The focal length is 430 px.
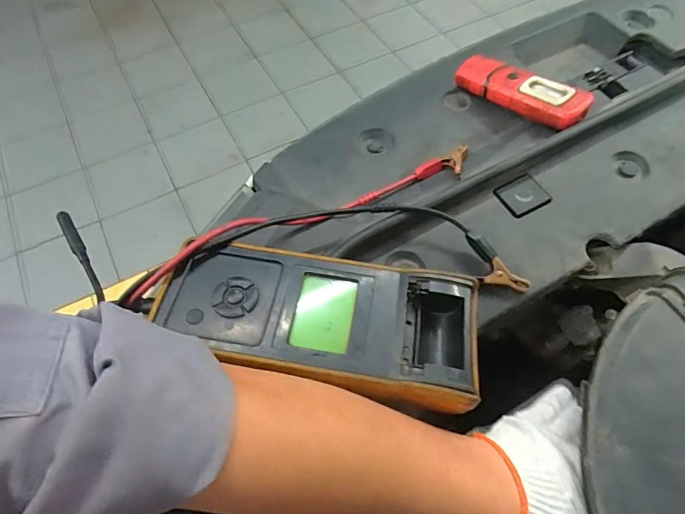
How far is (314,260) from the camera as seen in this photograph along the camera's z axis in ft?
1.15

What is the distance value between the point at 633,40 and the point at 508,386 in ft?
1.82

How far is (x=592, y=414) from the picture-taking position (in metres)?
0.32

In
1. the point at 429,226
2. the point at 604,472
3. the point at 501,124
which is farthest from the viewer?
the point at 501,124

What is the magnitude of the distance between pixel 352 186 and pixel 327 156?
2.22 inches

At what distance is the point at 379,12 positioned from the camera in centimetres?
234.6

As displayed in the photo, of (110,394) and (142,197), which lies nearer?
(110,394)

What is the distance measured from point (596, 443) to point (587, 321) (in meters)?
0.22

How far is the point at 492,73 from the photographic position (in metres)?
0.54

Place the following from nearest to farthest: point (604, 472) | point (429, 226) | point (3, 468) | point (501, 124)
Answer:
point (3, 468)
point (604, 472)
point (429, 226)
point (501, 124)

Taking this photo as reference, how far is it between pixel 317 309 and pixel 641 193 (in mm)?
383

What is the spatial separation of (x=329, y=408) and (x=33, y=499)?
135 mm

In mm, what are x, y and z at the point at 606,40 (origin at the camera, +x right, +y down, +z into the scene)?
(405, -331, 655)

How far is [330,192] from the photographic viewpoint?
0.49 metres

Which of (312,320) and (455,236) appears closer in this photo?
(312,320)

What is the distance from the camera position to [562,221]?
445 millimetres

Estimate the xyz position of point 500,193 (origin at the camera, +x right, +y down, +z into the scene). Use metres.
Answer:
(0.173, -0.070, 0.468)

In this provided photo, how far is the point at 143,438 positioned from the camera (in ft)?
0.57

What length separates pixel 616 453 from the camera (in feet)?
0.98

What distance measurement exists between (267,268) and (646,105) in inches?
20.14

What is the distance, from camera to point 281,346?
1.024 feet

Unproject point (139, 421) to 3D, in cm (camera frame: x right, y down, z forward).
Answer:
(-8.3, 6.7, 17.5)

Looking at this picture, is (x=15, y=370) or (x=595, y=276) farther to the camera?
(x=595, y=276)
